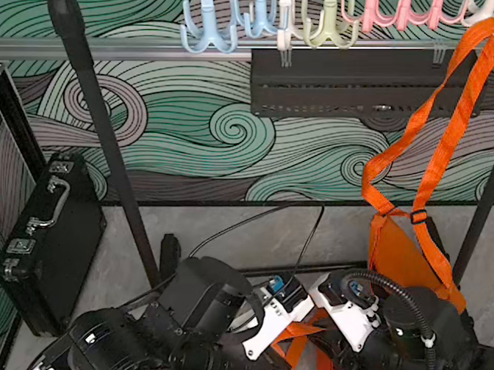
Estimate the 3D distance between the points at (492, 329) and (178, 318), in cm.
75.8
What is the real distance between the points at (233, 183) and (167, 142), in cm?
17.7
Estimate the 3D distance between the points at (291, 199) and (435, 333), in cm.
79.1
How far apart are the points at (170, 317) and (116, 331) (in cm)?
5.0
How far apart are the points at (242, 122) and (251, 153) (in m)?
0.08
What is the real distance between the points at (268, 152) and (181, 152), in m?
0.19
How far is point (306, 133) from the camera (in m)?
1.14
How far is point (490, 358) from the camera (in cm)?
54.6
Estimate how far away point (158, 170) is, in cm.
123.5
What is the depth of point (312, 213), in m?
1.25
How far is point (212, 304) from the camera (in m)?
0.47
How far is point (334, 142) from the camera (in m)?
1.16
